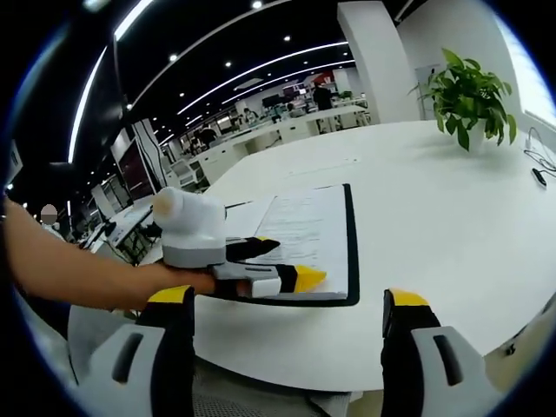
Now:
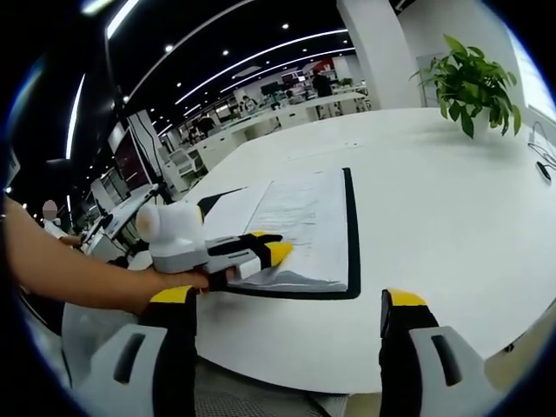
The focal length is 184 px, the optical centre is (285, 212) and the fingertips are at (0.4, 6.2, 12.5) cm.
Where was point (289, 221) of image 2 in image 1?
[293, 234]
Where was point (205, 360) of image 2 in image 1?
[206, 362]
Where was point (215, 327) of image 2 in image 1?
[218, 330]
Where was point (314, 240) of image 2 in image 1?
[317, 251]
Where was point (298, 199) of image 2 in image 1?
[301, 213]
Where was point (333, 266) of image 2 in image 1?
[334, 276]
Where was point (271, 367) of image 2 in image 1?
[273, 368]
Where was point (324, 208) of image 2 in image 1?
[325, 222]
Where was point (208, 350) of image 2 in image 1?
[209, 353]
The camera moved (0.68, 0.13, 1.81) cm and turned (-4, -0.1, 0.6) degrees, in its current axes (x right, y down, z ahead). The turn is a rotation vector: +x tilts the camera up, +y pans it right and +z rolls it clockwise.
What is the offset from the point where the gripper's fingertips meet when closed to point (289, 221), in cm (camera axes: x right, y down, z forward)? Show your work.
Same point in image 1: (293, 234)
Lens distortion: small
With the camera's turn undone = (293, 234) rotated by (4, 0.1, -0.6) degrees = (293, 221)
Shift in x = 293 - 289 = 4 px, too small to triangulate
Depth ≈ 31.5 cm
Right of the camera = (x - centre x) × depth / focal length = (289 - 285) × 31.5 / 184 = 0.7 cm
Down from the camera = (y - centre y) × depth / focal length = (221 - 212) × 31.5 / 184 = 1.5 cm
From the fingertips = (right, down, depth) - fingertips = (0.7, 1.5, 31.5) - (0.4, 6.2, 12.5) = (0.3, -4.7, 19.0) cm
Would the fingertips close on that exact spot? no
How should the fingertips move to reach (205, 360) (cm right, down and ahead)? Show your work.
Same point in image 1: (206, 362)
Lens distortion: too large to triangulate
Depth ≈ 16.0 cm
Right of the camera ≈ -10.2 cm
Down from the camera ≈ 18.9 cm
From the fingertips = (right, down, depth) - fingertips = (-10.2, 18.9, 16.0) - (0.4, 6.2, 12.5) = (-10.6, 12.7, 3.5) cm
Would the fingertips close on that exact spot? no
